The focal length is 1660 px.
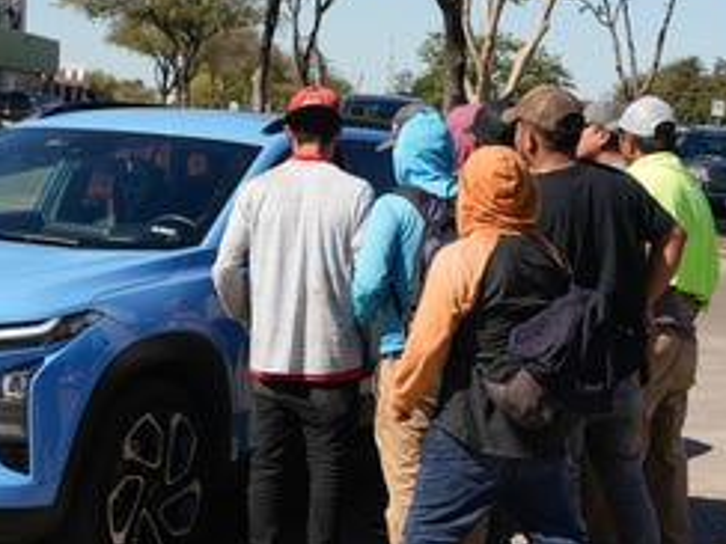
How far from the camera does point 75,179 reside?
21.8ft

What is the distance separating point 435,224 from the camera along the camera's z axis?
18.1 feet

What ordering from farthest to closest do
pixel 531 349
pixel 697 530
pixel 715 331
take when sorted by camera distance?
pixel 715 331, pixel 697 530, pixel 531 349

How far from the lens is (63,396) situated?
5.11 meters

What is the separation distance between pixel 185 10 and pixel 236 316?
69.0 meters

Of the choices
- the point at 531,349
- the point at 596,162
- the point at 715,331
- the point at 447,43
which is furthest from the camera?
the point at 447,43

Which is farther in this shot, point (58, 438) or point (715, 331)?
point (715, 331)

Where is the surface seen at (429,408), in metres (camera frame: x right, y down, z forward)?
(0.20, 0.41, 5.05)

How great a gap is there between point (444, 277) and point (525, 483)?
653 millimetres

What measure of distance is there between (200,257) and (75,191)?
89 cm

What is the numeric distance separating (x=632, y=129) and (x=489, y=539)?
1.59 metres

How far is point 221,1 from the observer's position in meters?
72.6

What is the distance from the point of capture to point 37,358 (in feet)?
16.7

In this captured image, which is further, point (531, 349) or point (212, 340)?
point (212, 340)

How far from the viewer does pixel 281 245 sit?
5.49 meters

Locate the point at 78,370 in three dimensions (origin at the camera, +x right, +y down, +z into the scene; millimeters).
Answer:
(-873, 300, 5151)

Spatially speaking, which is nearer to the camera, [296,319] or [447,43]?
[296,319]

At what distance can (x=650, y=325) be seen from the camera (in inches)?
224

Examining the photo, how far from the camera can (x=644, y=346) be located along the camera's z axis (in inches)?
200

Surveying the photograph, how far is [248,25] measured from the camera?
76851 mm

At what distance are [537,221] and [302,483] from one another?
316 centimetres

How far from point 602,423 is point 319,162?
1.28 m

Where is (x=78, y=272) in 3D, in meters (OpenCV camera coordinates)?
(-0.94, 0.00, 5.52)
